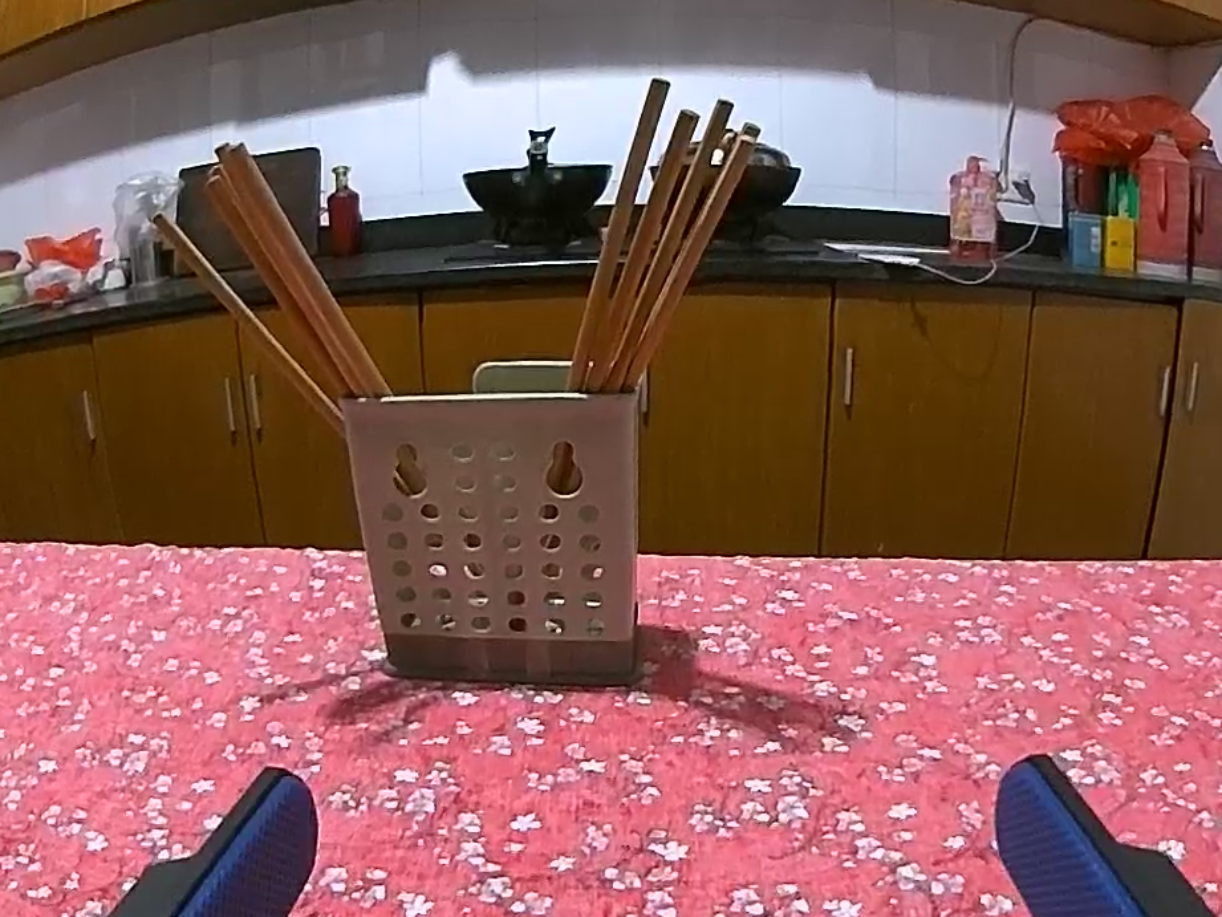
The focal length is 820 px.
Could you tell me how far apart the chopstick at (x=596, y=309) and the perforated holder at (x=494, y=502) really are?
A. 0.032 meters
B. 0.099 meters
C. 0.056 meters
B
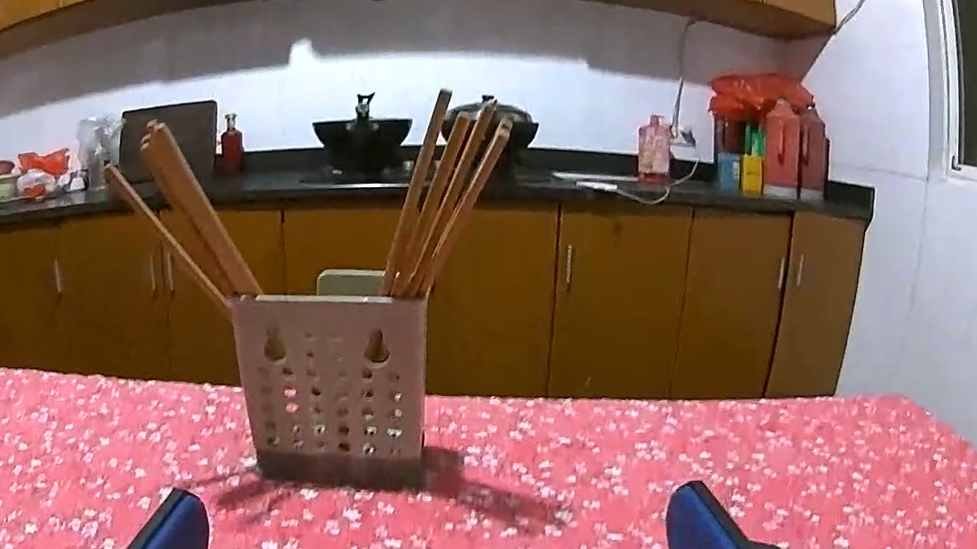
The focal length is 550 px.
Could you tell me how far apart the perforated holder at (x=332, y=370) and the chopstick at (x=402, y=228) really are?
A. 0.233 meters
B. 0.109 meters
B
